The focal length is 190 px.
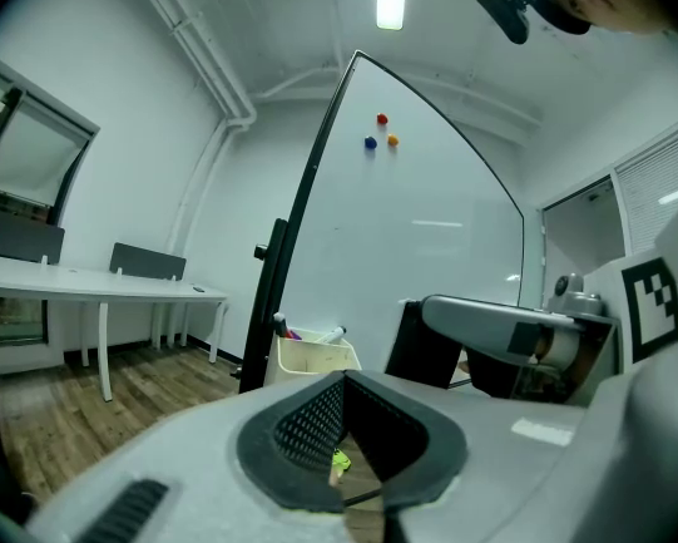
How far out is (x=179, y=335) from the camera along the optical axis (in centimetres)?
180.3

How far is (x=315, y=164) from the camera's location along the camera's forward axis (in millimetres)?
317

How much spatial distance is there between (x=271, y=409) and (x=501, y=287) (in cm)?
94.1

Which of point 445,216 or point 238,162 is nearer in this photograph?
point 445,216

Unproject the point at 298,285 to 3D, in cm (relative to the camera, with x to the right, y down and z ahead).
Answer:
(-6.7, 2.3, 30.9)

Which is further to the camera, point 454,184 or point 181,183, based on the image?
point 181,183

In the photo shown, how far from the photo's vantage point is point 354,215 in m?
0.349

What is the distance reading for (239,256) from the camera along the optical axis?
6.127 ft

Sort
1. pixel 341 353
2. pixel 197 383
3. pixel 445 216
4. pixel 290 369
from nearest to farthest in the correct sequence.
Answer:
pixel 290 369 < pixel 341 353 < pixel 445 216 < pixel 197 383

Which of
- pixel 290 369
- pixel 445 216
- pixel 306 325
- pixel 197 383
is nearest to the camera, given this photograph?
pixel 290 369

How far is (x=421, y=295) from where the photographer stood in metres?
0.429

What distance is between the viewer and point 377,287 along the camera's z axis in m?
0.372

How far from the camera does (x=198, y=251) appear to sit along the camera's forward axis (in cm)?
188.2

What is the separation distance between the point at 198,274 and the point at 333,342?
2.227 meters

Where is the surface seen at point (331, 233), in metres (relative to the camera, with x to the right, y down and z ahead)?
(-0.013, -0.067, 0.331)

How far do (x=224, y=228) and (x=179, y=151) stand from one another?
37.90 inches

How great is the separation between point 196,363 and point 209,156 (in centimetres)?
230.5

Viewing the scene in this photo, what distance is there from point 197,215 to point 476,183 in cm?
250.6

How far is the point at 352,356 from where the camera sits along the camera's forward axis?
27.6 centimetres

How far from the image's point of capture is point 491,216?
61.4 cm

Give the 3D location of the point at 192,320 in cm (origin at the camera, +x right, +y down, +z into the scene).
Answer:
(-174.6, 56.9, 187.3)

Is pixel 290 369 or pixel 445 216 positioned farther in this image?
pixel 445 216

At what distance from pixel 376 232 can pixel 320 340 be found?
23.1 centimetres
